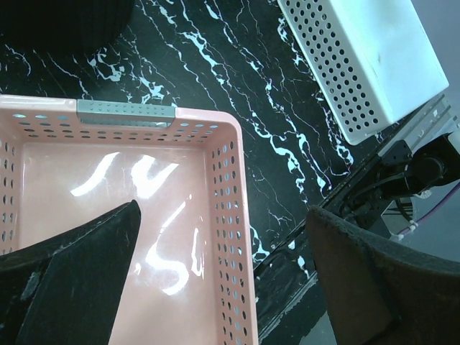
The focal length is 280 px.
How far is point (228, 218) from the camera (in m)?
0.293
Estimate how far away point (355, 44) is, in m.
0.411
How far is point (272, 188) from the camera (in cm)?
41.9
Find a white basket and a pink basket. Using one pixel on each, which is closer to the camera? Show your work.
White basket: at (368, 50), depth ~ 41.7 cm
Pink basket: at (79, 158), depth ~ 29.2 cm
Compare the depths: 29.2 < 41.7
Closer to the camera: pink basket
